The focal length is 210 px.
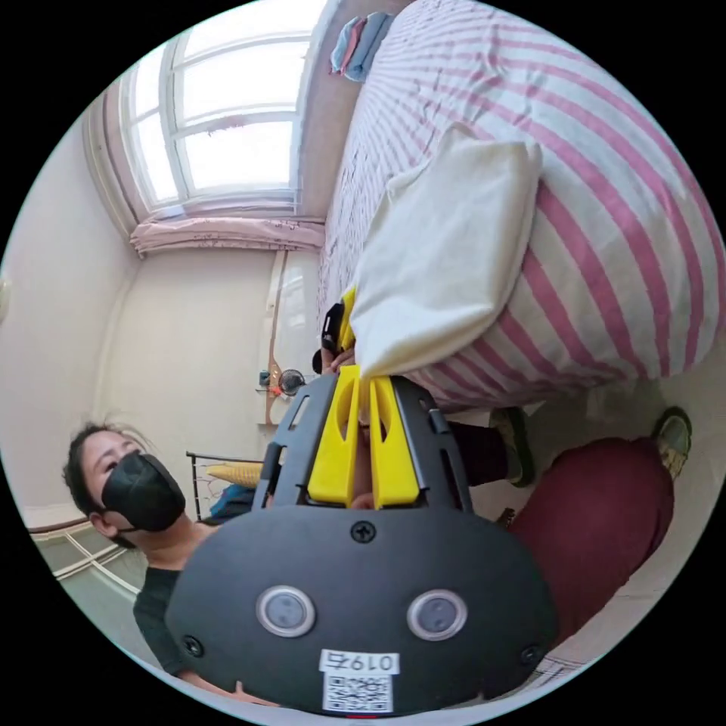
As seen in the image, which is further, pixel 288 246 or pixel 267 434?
pixel 288 246

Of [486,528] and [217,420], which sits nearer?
[486,528]

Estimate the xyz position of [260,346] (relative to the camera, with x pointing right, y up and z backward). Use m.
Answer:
(-1.112, 0.221, -2.076)

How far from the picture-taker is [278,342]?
6.972ft

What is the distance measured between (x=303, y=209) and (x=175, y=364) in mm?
2353

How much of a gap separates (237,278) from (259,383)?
139.8 centimetres

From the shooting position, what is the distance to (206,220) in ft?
5.752

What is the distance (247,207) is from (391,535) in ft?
10.009

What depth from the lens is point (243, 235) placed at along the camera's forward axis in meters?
2.067

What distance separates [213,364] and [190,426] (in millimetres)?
723

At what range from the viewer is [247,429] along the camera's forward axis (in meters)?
1.927

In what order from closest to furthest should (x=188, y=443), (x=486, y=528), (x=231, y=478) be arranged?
(x=486, y=528) → (x=231, y=478) → (x=188, y=443)

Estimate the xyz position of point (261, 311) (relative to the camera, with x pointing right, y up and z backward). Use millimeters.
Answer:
(-1216, 656, -2247)

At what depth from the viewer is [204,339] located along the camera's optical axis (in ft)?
6.487

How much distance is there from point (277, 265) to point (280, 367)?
136.1 cm

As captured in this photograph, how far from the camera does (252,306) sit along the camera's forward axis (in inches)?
87.71

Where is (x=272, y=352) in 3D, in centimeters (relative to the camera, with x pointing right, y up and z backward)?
(-97.1, 16.3, -208.5)

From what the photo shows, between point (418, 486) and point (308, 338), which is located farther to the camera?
point (308, 338)

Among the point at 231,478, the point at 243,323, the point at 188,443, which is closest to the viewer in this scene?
the point at 231,478

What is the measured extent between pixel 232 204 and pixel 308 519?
10.227 ft

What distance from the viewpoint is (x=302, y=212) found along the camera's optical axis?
214.3 cm

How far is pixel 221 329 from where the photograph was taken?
206.6 cm

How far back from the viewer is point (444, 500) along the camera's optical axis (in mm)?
57
